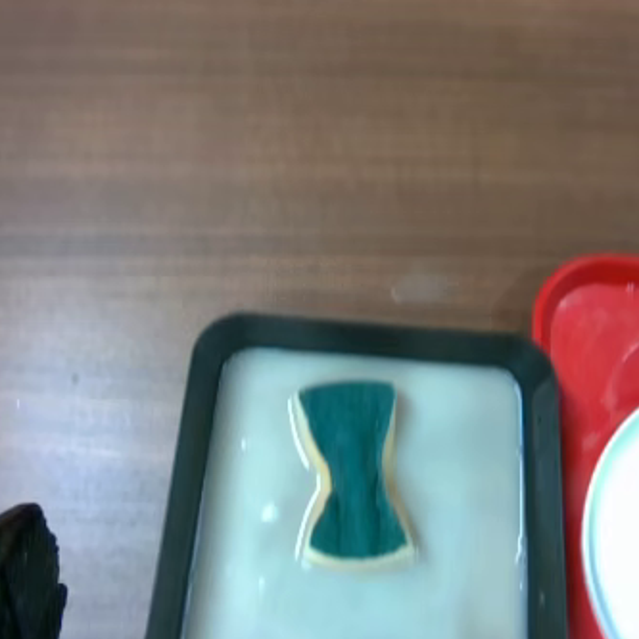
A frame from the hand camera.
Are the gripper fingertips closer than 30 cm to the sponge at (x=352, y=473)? Yes
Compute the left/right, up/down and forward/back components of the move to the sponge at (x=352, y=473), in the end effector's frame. Left by 0.7 cm, down by 13.3 cm, forward by 17.2 cm
